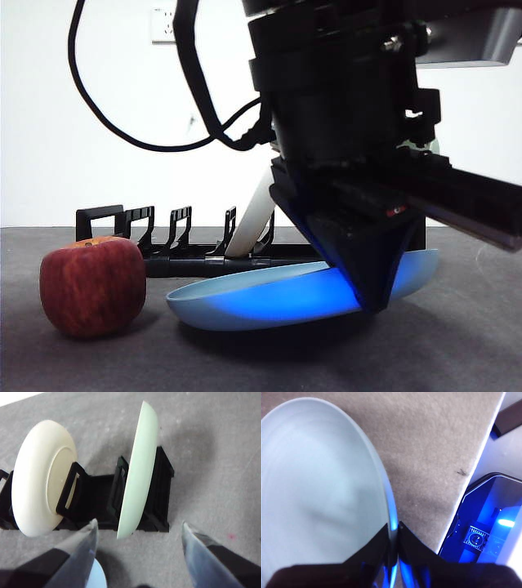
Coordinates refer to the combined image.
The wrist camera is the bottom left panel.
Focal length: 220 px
<question>To center the gripper on the cream-white plate at (41, 476), go left or right?</question>
<answer>Left.</answer>
<question>How far does the camera sit from the rack at (93, 499)?</question>
<answer>About 455 millimetres.</answer>
<question>Looking at the image, how far left or right of the fingertips is the rack at (93, 499)?</question>
<answer>Left by 94 millimetres.</answer>
<question>How far ahead of the fingertips, along the gripper's axis, is the cream-white plate at (41, 476)?</question>
<answer>About 184 millimetres.</answer>
<question>remaining fingertip advance to the sage-green plate at (139, 469)?</question>
<answer>About 113 millimetres.</answer>
